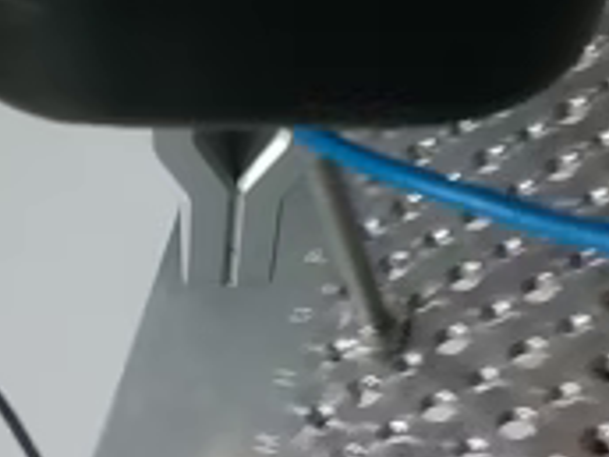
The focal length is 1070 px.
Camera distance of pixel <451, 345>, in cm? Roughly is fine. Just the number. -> 31
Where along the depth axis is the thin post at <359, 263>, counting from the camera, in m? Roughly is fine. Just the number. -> 0.27
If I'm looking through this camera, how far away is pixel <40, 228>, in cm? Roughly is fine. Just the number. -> 111
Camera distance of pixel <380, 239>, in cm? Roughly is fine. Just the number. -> 33
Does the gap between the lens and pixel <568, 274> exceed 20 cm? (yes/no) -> Yes.
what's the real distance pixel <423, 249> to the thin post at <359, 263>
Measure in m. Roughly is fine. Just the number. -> 0.06
